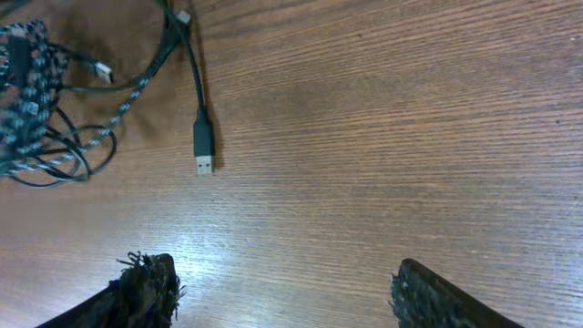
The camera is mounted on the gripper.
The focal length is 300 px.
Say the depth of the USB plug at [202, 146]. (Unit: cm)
About 22.0 cm from the camera.
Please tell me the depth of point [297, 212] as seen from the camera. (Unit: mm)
That's 198 mm.
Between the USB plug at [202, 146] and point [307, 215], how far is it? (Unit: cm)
Close to 9.3 cm.
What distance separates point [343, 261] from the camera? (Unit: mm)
I'd say 187 mm.
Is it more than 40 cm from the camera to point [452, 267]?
no
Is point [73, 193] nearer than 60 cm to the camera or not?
yes
